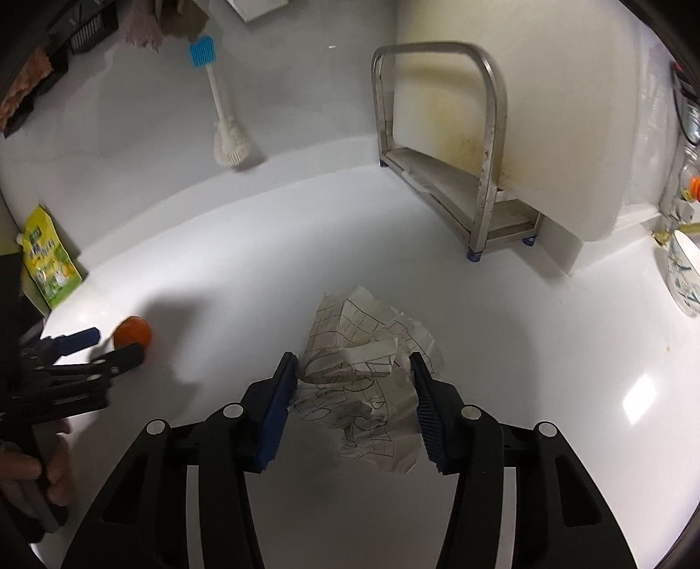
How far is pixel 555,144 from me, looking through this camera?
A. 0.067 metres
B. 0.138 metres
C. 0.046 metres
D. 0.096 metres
D
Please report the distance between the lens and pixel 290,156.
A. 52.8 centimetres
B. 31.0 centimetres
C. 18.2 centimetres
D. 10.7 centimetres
B
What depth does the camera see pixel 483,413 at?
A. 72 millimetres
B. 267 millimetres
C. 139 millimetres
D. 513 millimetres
A
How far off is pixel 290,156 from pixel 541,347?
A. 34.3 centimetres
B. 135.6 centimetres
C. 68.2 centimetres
A
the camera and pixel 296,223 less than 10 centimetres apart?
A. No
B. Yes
A
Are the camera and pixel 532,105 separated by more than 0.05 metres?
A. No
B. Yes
B
